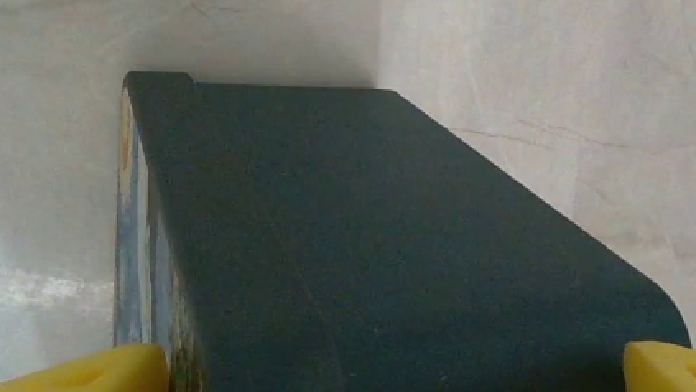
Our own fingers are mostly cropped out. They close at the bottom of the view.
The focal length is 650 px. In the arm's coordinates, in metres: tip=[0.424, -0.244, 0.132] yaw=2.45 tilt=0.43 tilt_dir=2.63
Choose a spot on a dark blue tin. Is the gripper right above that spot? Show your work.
Dark blue tin: pixel (413, 264)
Spot straight below the gripper: (392, 378)
Gap right in the picture ≈ 0.009 m
Gap up in the picture ≈ 0.011 m
Picture right, in the arm's axes = (cos(yaw), sin(yaw)) = (cos(2.45), sin(2.45)) = (-0.770, 0.638)
Picture up, in the arm's axes = (-sin(yaw), cos(yaw)) = (-0.638, -0.770)
Move = gap right × picture right + gap up × picture up = 0.009 × (-0.770, 0.638) + 0.011 × (-0.638, -0.770) = (-0.014, -0.003) m
New position = tip + move = (0.424, -0.244) + (-0.014, -0.003) = (0.410, -0.247) m
Distance to move = √((-0.014)² + (-0.003)²) = 0.014 m
Lined up (within 0.02 m)? 0.014 < 0.02, so yes
